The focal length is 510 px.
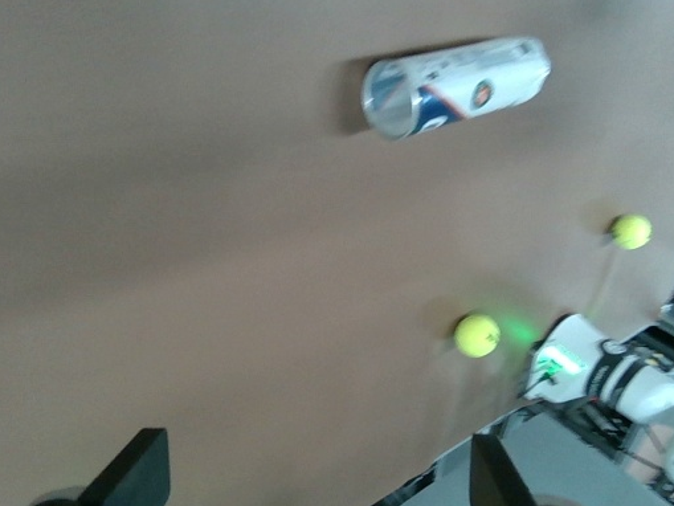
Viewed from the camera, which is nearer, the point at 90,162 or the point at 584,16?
the point at 90,162

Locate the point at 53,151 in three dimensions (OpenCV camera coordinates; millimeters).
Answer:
(-207, -74, 381)

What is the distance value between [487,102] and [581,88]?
315 millimetres

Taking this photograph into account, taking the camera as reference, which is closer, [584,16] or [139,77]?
[139,77]

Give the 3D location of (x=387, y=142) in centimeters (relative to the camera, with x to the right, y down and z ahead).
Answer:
(5.6, -12.3, 57.4)

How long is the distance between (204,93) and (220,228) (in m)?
0.126

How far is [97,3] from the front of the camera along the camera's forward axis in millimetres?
358

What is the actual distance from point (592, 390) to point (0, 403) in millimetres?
1002

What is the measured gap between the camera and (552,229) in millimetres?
896

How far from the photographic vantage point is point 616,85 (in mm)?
810

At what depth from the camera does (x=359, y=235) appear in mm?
610

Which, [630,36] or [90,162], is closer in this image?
[90,162]

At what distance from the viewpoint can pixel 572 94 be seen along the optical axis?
2.459 ft

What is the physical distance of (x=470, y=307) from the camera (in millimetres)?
840

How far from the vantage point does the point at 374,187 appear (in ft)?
1.941

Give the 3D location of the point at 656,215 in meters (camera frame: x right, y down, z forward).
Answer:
(0.745, -0.088, 1.170)

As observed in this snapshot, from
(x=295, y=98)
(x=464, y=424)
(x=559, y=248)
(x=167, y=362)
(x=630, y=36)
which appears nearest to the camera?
(x=295, y=98)

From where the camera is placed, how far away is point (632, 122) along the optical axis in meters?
0.899

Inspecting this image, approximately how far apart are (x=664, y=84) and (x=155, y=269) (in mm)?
928

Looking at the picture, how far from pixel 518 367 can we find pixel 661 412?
273 millimetres

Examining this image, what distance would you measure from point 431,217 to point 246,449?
0.385 meters

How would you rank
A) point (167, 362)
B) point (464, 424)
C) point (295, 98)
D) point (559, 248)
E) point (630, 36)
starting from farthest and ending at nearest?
1. point (464, 424)
2. point (559, 248)
3. point (630, 36)
4. point (167, 362)
5. point (295, 98)

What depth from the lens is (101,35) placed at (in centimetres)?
36.7
